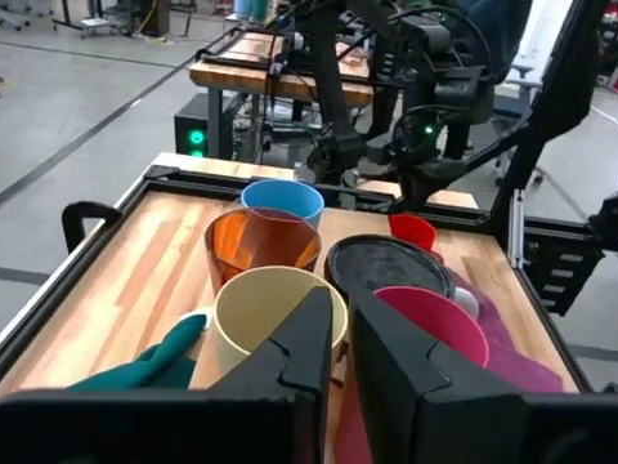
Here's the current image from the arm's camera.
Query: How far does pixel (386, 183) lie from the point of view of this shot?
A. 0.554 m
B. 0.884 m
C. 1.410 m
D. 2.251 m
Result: B
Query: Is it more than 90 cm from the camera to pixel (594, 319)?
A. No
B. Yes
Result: B
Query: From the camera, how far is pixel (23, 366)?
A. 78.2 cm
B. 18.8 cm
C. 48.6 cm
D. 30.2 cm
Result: C
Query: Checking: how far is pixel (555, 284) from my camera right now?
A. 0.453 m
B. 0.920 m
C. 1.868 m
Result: B
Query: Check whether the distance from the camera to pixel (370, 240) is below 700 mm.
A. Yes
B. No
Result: A
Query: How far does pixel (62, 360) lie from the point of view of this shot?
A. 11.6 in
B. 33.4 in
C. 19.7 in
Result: C
